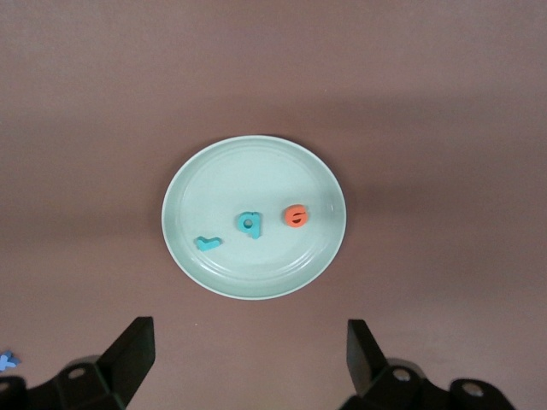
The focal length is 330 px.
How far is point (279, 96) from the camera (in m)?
0.330
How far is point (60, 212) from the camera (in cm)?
36.8
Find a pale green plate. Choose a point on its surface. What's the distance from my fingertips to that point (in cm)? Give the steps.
Where the fingertips would meet: at (253, 326), depth ≈ 16.4 cm
Pale green plate: at (261, 174), depth ≈ 35.9 cm
Forward = object depth - fingertip depth = 35.9 - 16.4 = 19.5 cm
Right of the fingertips ≈ -0.5 cm
Down from the fingertips ≈ -9.4 cm
Total distance = sqrt(forward^2 + right^2 + down^2) = sqrt(19.5^2 + (-0.5)^2 + (-9.4)^2) = 21.7 cm
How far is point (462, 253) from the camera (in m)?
0.420
